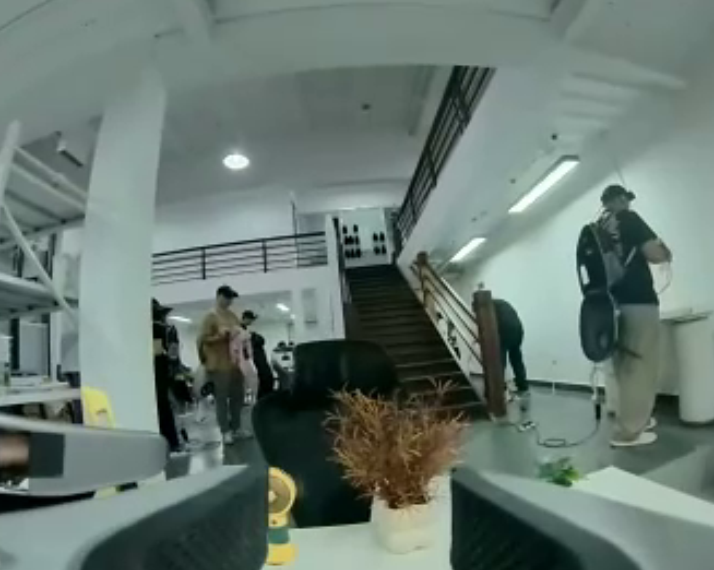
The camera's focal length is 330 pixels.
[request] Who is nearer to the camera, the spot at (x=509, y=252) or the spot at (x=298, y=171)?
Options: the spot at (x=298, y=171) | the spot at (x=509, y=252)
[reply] the spot at (x=509, y=252)
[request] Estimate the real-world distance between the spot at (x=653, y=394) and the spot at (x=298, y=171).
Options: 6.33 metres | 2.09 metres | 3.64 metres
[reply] 6.33 metres
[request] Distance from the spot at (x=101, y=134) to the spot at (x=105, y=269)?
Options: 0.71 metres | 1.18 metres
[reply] 0.71 metres
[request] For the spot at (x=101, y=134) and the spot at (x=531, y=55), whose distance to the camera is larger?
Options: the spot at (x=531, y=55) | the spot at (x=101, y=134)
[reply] the spot at (x=531, y=55)
